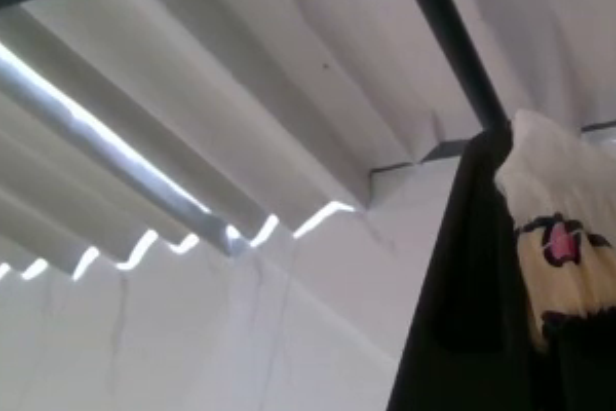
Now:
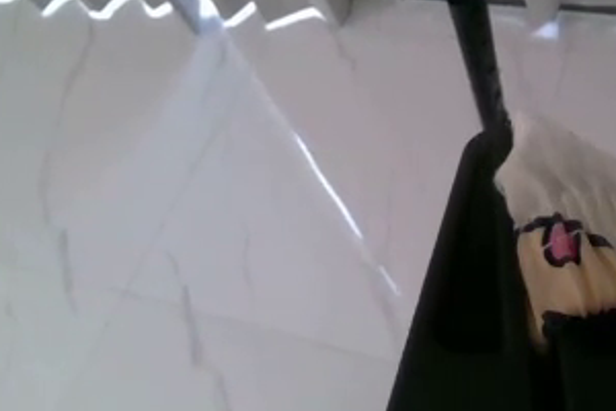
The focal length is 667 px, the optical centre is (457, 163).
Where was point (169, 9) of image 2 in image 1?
[195, 240]
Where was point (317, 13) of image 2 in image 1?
[340, 205]
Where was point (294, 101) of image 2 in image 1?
[344, 302]
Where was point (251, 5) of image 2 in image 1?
[272, 217]
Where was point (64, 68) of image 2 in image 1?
[106, 329]
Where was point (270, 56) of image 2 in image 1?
[307, 261]
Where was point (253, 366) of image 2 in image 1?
out of view
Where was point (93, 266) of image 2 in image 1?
out of view
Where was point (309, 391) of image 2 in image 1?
out of view
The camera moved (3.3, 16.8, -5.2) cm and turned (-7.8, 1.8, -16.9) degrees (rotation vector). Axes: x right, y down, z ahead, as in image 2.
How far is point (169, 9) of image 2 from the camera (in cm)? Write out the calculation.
Same point in image 1: (195, 240)
Lens distortion: small
With the camera's turn undone = (195, 240) rotated by (7.8, -1.8, 16.9) degrees = (172, 67)
Shift in y = 67 − 9 = 58 px
Pixels from centre = 67 − 163 = -96 px
Depth = (focal length × move down − pixels from centre × move ahead) ÷ shift = (667 × 16.8 − (-96) × (-5.2)) ÷ 58 = (11205.6 − 499.2) ÷ 58 = 10706.4 ÷ 58 = 184.6 cm
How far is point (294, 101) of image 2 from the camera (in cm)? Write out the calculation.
Same point in image 1: (344, 302)
Lens distortion: small
With the camera's turn undone = (344, 302) rotated by (7.8, -1.8, 16.9) degrees = (302, 170)
Shift in y = 170 − 101 = 69 px
Pixels from centre = 170 − 163 = 7 px
Depth = (focal length × move down − pixels from centre × move ahead) ÷ shift = (667 × 16.8 − 7 × (-5.2)) ÷ 69 = (11205.6 − (-36.4)) ÷ 69 = 11242 ÷ 69 = 162.9 cm
